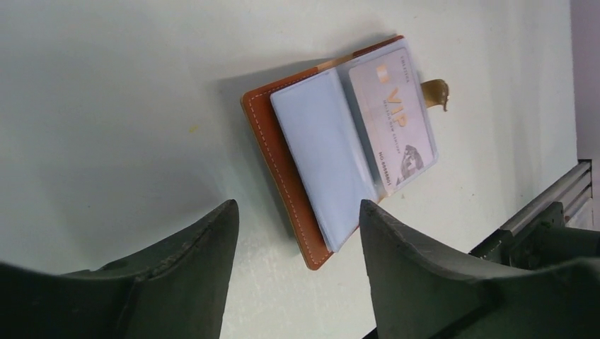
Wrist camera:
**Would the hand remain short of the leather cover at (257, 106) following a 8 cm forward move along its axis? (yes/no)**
no

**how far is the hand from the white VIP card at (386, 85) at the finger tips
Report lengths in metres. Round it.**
The Euclidean distance from the gripper fingertips to the white VIP card at (386, 85) is 0.11 m.

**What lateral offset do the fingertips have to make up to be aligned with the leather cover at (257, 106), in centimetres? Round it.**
For the fingers to line up with the leather cover at (257, 106), the hand should shift 2 cm left.

